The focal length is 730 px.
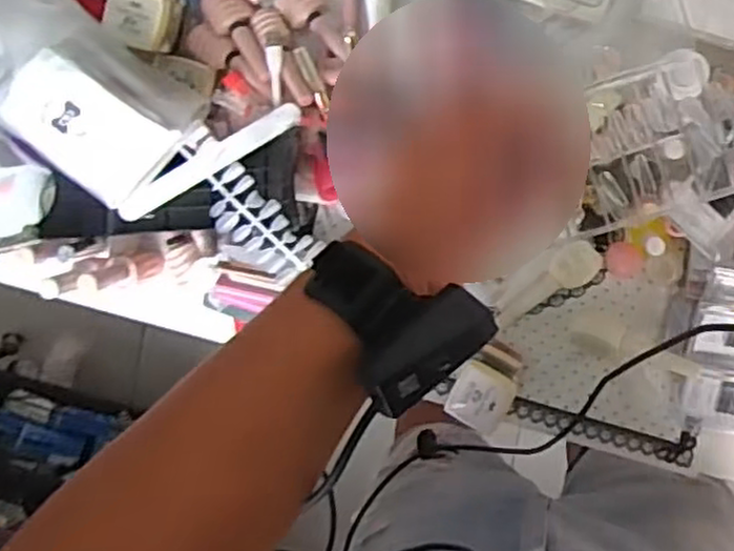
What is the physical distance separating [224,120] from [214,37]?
0.07 meters

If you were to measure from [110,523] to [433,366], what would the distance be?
0.489 ft

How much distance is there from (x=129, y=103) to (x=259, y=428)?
31.8 centimetres

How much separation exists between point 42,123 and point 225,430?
0.35 m

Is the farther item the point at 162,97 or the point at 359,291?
the point at 162,97

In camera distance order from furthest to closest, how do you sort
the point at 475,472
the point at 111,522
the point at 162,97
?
the point at 475,472, the point at 162,97, the point at 111,522

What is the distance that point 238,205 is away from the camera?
0.61 meters

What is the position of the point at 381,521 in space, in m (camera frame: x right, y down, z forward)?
(0.020, 0.225, 0.735)

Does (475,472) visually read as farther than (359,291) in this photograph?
Yes

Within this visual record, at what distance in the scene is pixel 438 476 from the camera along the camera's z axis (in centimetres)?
78.4

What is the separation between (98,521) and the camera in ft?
1.11

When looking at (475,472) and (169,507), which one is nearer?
(169,507)

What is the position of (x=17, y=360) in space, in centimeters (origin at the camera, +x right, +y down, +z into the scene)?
(-66.8, 15.1, 162.5)

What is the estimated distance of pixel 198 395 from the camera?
1.243 ft

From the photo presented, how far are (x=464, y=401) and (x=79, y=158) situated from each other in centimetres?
35.4

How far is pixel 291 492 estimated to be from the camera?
1.262ft

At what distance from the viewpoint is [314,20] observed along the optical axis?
617 millimetres

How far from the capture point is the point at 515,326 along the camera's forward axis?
63.3cm

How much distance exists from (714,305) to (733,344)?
0.143 feet

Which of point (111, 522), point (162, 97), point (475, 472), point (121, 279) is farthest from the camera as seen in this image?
point (475, 472)

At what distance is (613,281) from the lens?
1.992 ft

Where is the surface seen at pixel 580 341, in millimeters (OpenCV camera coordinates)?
(183, 56, 616)

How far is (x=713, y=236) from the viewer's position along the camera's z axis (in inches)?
20.90
